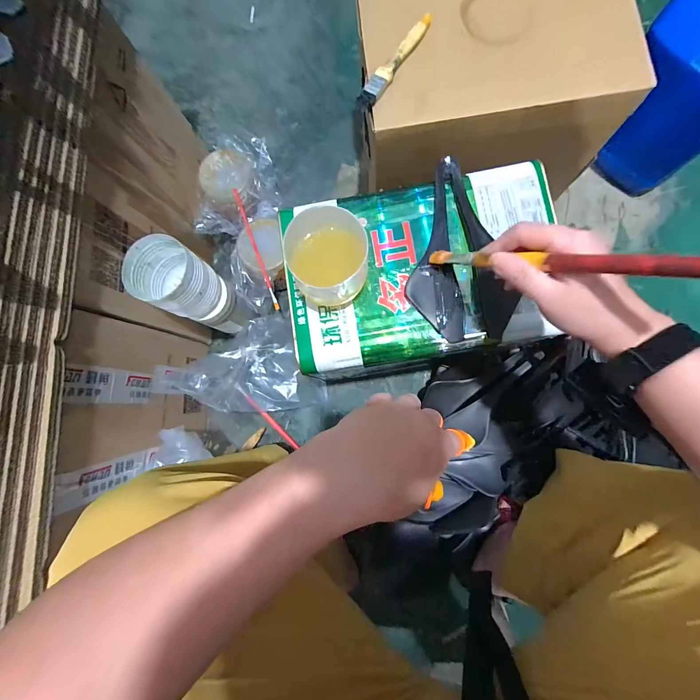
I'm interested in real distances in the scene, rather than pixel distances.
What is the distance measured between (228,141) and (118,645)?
73.9cm

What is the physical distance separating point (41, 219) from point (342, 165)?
53.3 centimetres

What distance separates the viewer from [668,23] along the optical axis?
0.443 m

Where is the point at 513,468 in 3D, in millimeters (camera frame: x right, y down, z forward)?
(260, 189, 527)

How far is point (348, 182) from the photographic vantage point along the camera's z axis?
0.693 metres

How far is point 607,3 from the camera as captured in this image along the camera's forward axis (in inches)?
15.57

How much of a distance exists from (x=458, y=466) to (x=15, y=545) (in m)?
0.551

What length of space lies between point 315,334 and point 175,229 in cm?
37.3

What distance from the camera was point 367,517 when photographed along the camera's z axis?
0.188 metres

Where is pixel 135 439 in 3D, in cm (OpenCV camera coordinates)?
(-30.5, 12.7, 46.7)

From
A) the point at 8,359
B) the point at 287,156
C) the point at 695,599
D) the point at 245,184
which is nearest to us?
the point at 695,599

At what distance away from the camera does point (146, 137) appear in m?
0.509

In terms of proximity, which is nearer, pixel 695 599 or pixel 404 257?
pixel 695 599

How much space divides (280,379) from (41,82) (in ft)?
1.507

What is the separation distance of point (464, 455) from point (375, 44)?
0.626 metres

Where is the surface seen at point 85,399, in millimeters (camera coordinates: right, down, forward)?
(-307, 57, 382)

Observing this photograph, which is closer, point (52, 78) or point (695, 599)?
point (695, 599)

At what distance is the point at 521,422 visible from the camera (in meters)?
0.542

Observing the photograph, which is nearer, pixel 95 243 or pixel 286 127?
pixel 95 243

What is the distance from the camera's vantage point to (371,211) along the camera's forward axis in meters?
0.434

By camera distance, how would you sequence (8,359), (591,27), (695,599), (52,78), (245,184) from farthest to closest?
(245,184) → (591,27) → (52,78) → (8,359) → (695,599)

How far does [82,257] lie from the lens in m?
0.383

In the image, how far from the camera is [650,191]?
2.126 feet
